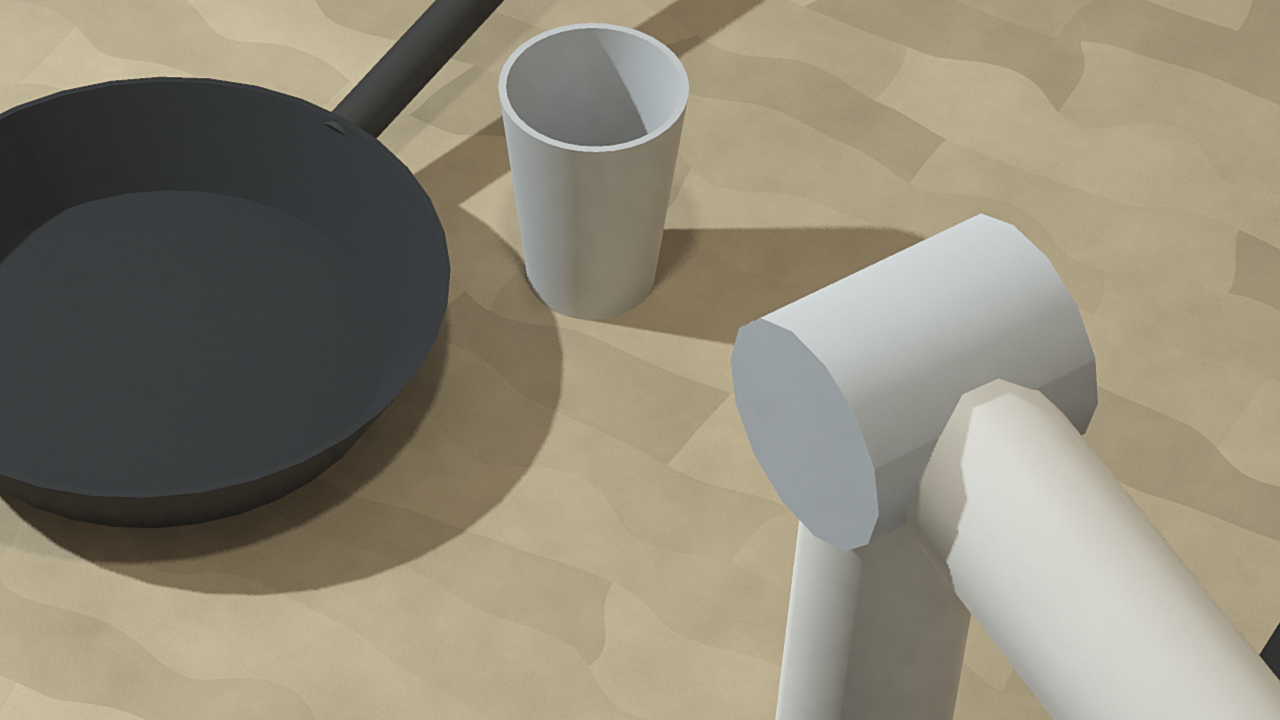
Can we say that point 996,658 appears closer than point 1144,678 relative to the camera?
No

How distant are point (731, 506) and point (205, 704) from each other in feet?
0.747

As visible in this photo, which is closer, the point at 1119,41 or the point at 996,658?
the point at 996,658

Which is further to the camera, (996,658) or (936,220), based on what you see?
(936,220)

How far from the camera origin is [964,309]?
1153 millimetres

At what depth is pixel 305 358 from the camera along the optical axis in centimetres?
167.6

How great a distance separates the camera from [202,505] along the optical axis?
158.9 cm

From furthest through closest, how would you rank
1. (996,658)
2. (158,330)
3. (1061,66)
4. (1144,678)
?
1. (1061,66)
2. (158,330)
3. (996,658)
4. (1144,678)

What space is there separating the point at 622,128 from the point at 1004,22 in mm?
228

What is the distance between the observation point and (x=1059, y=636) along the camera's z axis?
1.121 meters

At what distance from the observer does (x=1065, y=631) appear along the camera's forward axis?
1.120 meters

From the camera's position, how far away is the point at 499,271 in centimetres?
171.9

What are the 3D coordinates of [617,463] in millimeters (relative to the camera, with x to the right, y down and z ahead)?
(-9, 42, 1644)

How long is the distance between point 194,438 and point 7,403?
0.260 feet

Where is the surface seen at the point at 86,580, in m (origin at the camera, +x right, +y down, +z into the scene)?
(-0.217, 0.086, 1.596)

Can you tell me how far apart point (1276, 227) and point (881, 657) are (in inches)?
22.40

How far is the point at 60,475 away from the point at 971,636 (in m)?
0.368

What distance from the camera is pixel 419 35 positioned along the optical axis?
173.9 cm

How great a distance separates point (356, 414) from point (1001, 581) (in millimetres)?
567

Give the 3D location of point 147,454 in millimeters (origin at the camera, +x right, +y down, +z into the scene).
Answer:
(-198, 38, 1637)

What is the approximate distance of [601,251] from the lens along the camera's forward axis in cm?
166.5

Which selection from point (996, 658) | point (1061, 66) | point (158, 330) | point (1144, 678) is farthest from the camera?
point (1061, 66)

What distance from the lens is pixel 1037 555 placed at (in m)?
1.126
